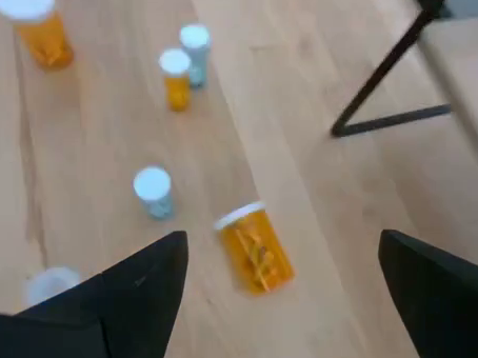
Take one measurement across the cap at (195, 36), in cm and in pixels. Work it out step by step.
Physical span ~ 2.5 cm
Endpoints: (180, 36), (208, 36)
Span in the image = 208 - 180 = 28 px
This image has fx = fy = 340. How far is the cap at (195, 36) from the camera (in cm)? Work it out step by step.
Depth = focal length * physical span / span in the image = 340 * 2.5 / 28 = 30.4 cm
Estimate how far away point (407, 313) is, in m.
0.091
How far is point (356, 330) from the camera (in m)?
0.293
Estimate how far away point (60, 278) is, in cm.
21.8
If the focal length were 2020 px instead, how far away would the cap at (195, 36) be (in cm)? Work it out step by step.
Depth = focal length * physical span / span in the image = 2020 * 2.5 / 28 = 180.4 cm
